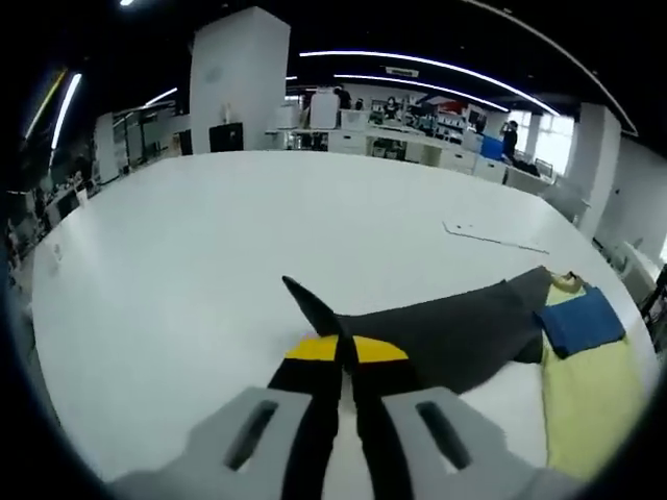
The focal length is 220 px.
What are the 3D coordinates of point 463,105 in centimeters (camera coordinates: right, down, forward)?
(333.6, -392.0, 456.5)

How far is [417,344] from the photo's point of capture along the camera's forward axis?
189 millimetres

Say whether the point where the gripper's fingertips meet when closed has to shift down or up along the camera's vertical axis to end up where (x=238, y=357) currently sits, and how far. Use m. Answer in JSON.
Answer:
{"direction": "down", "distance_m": 0.054}

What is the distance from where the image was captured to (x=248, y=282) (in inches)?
9.96

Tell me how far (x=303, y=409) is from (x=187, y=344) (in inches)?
7.69

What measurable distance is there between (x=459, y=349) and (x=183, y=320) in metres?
0.294

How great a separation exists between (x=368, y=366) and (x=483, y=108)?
23.192 feet

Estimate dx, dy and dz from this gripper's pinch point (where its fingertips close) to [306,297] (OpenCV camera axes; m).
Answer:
(-0.022, -0.017, 0.016)

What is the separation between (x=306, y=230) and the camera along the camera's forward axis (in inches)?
14.30

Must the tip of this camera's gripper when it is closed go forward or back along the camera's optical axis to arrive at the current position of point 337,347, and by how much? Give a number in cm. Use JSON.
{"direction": "back", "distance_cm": 2.1}

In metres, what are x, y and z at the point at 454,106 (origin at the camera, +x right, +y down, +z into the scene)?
(3.083, -3.867, 4.649)

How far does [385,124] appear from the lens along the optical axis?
4289mm

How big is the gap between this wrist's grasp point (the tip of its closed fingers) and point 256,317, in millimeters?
128

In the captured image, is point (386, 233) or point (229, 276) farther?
point (386, 233)

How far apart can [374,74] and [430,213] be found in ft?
19.695

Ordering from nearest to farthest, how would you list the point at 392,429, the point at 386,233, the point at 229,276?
1. the point at 392,429
2. the point at 229,276
3. the point at 386,233

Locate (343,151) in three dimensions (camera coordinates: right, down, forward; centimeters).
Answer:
(-0.5, -90.8, 198.8)

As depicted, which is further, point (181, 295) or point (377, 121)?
point (377, 121)

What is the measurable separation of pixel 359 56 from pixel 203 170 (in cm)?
518.2

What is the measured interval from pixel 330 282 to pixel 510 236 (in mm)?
415

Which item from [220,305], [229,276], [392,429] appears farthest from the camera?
[229,276]

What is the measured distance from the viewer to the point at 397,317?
0.725 feet

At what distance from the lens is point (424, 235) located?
0.372 m

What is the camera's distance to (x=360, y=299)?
9.61 inches

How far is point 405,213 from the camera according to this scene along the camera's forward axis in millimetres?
444

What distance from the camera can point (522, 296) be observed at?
236mm
